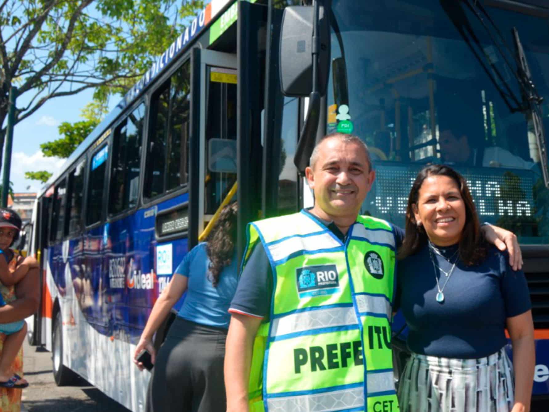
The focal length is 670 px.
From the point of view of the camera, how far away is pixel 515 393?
7.72 ft

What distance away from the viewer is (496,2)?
3.53m

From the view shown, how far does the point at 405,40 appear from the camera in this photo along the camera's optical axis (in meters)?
3.36

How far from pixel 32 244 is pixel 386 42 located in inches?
390

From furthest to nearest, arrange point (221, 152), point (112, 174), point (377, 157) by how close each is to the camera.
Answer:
point (112, 174) > point (221, 152) > point (377, 157)

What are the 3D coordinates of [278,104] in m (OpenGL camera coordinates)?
(0.02, 0.52, -3.45)

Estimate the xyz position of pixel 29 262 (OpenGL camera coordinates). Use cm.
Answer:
(-184, -42, -500)

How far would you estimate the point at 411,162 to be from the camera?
10.6ft

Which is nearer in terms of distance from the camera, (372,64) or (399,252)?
(399,252)

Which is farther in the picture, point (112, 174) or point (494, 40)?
point (112, 174)

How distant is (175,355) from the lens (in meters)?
3.55

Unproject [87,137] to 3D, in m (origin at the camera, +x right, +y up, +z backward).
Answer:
(-2.17, 0.80, -7.74)

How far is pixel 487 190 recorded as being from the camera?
3.25 metres

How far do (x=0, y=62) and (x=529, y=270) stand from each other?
10484mm

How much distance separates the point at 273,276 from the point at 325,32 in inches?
46.9

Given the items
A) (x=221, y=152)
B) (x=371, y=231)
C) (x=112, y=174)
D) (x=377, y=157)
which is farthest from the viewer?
(x=112, y=174)

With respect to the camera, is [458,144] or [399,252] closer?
[399,252]

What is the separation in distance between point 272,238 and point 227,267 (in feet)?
4.33

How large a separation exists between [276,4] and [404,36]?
2.23 feet

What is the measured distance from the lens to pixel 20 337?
4.92 m

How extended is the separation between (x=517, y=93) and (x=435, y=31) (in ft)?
1.73

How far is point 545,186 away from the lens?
131 inches

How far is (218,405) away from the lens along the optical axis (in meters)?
3.44
